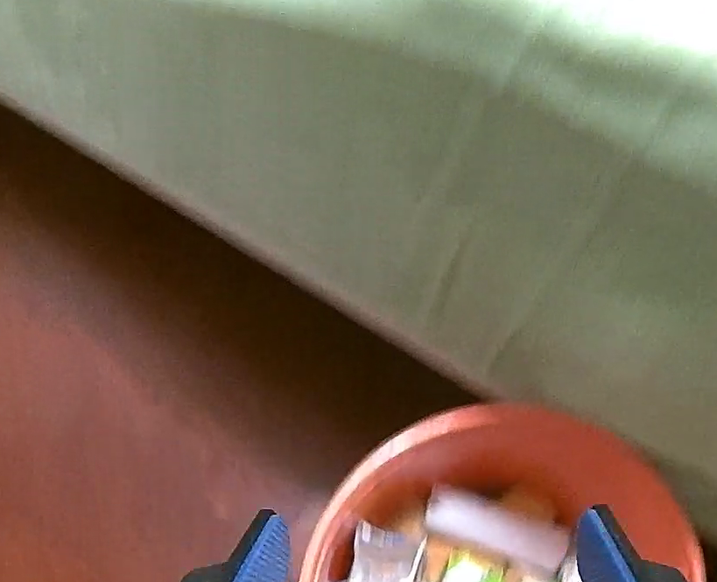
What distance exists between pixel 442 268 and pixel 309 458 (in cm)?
33.9

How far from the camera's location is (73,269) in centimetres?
72.0

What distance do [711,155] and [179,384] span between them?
1.926 feet

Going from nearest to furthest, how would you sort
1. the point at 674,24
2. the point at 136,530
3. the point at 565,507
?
the point at 674,24, the point at 565,507, the point at 136,530

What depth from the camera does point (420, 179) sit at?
0.254 m

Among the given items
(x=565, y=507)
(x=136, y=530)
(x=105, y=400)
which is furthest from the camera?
(x=105, y=400)

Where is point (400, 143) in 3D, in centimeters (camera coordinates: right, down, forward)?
(1.8, -6.9, 24.6)

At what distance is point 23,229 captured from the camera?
0.777 m

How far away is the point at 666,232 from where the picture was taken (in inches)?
7.23

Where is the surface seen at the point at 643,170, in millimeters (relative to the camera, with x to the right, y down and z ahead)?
(101, -48, 175)

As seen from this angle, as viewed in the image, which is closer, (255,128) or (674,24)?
(674,24)

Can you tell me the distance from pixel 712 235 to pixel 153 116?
0.364 m

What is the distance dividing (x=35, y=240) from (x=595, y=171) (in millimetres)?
840

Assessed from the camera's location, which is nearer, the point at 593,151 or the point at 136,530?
the point at 593,151

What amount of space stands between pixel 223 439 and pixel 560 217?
1.534 ft

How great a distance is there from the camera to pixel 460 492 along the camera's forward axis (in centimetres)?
38.4

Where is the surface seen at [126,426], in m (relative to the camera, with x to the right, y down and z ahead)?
(-0.280, 0.148, 0.586)

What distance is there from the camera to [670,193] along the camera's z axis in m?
0.173

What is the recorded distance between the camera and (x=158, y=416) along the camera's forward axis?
59.1cm

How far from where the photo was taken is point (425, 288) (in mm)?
311

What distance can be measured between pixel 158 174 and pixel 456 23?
0.330 m

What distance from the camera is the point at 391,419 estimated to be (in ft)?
1.867

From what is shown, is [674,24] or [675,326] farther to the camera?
[675,326]
